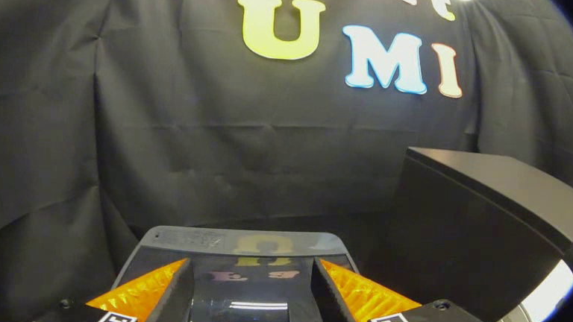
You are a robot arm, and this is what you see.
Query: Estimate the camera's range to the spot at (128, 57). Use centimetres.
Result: 57.3
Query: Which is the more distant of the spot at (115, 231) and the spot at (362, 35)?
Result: spot at (362, 35)
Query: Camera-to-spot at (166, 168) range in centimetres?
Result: 72.8
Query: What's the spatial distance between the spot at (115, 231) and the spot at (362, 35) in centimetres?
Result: 123.8
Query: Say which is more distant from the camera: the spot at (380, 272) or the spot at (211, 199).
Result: spot at (211, 199)
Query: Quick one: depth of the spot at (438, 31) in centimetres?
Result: 84.7
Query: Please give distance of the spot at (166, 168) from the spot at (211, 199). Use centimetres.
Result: 21.0
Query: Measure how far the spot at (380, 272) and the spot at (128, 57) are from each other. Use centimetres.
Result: 91.2
